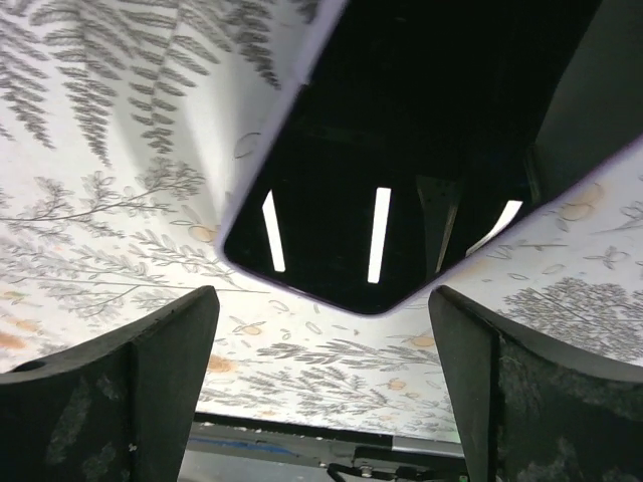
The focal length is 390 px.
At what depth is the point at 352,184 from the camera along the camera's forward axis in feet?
0.356

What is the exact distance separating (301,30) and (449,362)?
0.105m

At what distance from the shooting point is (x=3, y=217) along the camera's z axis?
158mm

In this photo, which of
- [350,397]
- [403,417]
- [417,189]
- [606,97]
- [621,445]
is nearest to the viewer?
[621,445]

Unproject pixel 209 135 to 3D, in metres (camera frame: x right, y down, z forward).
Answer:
(-0.034, -0.032, 0.115)

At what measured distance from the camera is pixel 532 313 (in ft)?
0.549

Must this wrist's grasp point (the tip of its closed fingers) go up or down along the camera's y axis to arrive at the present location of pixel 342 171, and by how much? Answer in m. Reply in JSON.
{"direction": "up", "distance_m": 0.039}

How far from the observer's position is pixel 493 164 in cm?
9.7

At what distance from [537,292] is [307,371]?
14.3 cm

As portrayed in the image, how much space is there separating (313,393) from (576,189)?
0.223 metres

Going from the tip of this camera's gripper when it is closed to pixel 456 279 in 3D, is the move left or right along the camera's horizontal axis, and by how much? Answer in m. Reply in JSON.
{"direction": "right", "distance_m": 0.054}

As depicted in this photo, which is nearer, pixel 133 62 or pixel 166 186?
pixel 133 62

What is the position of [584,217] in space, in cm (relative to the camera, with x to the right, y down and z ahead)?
(8.2, -0.9, 12.3)

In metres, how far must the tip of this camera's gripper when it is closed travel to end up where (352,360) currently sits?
0.091

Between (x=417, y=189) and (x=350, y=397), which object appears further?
(x=350, y=397)

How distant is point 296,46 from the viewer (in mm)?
93

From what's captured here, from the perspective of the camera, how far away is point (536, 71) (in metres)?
0.079

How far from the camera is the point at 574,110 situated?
8.4 centimetres

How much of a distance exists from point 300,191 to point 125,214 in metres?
0.077

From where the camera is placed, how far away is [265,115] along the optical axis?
4.27 inches

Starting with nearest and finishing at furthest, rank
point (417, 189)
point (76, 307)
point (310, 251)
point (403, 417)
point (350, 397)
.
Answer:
point (417, 189) < point (310, 251) < point (76, 307) < point (350, 397) < point (403, 417)

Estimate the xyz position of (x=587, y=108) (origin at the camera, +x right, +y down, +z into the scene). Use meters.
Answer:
(0.056, -0.029, 0.083)

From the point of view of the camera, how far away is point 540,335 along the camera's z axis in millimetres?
94

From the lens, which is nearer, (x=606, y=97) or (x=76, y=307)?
(x=606, y=97)

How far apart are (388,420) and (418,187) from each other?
247 millimetres

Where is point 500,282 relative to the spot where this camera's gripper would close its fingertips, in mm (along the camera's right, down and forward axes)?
(70, -5, 4)

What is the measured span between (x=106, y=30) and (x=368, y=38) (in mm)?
65
